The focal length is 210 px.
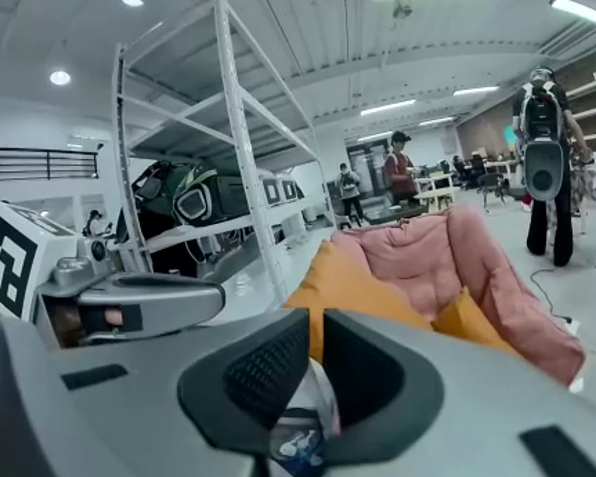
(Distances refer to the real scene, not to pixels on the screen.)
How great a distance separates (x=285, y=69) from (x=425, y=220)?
2.88 m

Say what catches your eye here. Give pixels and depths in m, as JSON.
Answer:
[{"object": "large cushion", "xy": [345, 282], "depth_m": 0.505}]

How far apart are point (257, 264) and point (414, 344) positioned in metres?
1.54

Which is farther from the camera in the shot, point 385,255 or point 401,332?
point 385,255

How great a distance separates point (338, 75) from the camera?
2.44m

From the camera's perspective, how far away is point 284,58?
2.12m

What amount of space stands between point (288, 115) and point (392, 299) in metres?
1.84

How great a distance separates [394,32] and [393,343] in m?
3.28

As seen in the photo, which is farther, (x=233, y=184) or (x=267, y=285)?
(x=267, y=285)

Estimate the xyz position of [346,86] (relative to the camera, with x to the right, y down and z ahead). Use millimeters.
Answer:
(841, -2732, 3102)

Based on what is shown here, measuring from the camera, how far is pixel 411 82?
3072 millimetres

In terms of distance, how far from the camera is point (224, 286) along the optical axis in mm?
1212

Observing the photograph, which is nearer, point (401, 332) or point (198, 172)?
point (401, 332)

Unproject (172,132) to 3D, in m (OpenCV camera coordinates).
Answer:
(-0.513, -0.408, 0.708)

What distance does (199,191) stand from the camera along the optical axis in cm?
69.6

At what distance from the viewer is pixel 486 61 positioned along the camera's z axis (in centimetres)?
207.3

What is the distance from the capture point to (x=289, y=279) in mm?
1123

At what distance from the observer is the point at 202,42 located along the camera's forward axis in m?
0.67
